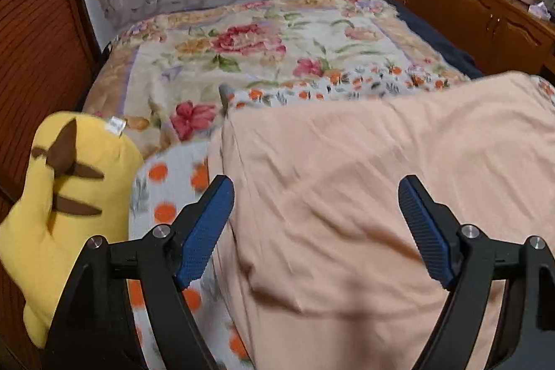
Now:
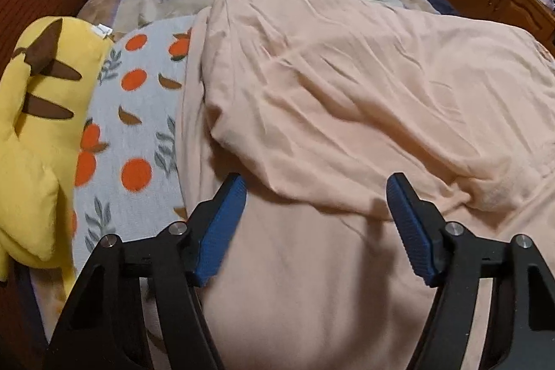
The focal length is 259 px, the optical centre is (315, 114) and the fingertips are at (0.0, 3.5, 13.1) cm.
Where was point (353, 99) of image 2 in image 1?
[362, 227]
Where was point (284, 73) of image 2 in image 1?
[299, 210]
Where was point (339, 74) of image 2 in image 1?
[347, 202]
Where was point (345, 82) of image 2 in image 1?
[353, 212]
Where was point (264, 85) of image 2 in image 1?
[283, 223]
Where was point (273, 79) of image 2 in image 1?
[290, 216]
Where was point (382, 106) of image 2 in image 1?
[388, 230]
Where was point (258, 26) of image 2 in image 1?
[269, 163]
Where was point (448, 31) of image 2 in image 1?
[448, 116]
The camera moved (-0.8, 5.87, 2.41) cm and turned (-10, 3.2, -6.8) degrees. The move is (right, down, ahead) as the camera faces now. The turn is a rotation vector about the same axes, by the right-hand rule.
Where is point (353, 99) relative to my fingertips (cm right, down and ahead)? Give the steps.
In image 1: (362, 227)
Lens distortion: too large to triangulate
Estimated depth ≈ 15.4 cm
Right of the camera = (x - centre x) · depth / focal length = (353 - 315) · 15.4 / 259 = 2.3 cm
Down from the camera = (y - centre y) · depth / focal length = (99 - 114) · 15.4 / 259 = -0.9 cm
From the fingertips = (right, down, depth) - fingertips = (2.3, -0.9, 15.4) - (0.0, 3.5, 13.1) = (2.3, -4.4, 2.3) cm
Between the fingers? no
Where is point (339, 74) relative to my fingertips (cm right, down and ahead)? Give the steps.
In image 1: (347, 202)
Lens distortion: small
Without the rotation = (347, 202) rotated by (10, -3.2, 6.8) degrees = (324, 156)
Shift in y = 156 - 74 = 82 px
Pixels from centre = 156 - 114 = 42 px
Depth = (focal length · move down - pixels from centre · move ahead) / shift = (259 · 5.87 - 42 · 2.41) / 82 = (1520.33 - 101.22) / 82 = 1419.11 / 82 = 17.3 cm
Right of the camera = (x - centre x) · depth / focal length = (339 - 315) · 17.3 / 259 = 1.6 cm
Down from the camera = (y - centre y) · depth / focal length = (74 - 114) · 17.3 / 259 = -2.7 cm
From the fingertips = (right, down, depth) - fingertips = (1.6, -2.7, 17.3) - (0.0, 3.5, 13.1) = (1.6, -6.2, 4.2) cm
Between the fingers? no
